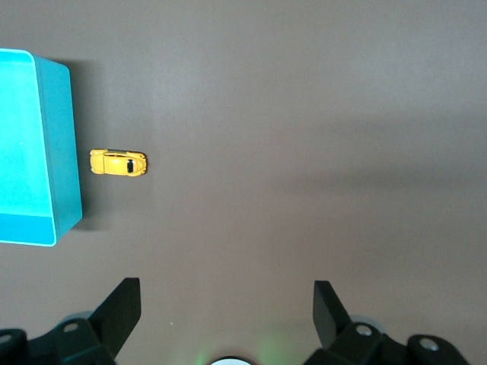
* **width of the yellow beetle car at [107, 161] in scene:** 45 millimetres.
* **longest extent of the yellow beetle car at [107, 161]:** 102 millimetres.
* **lens-to-turquoise bin at [39, 179] distance:** 591 millimetres.
* **distance the yellow beetle car at [107, 161] to the turquoise bin at [39, 179]:** 173 millimetres.
* **the yellow beetle car at [107, 161] camera range:** 540 millimetres.
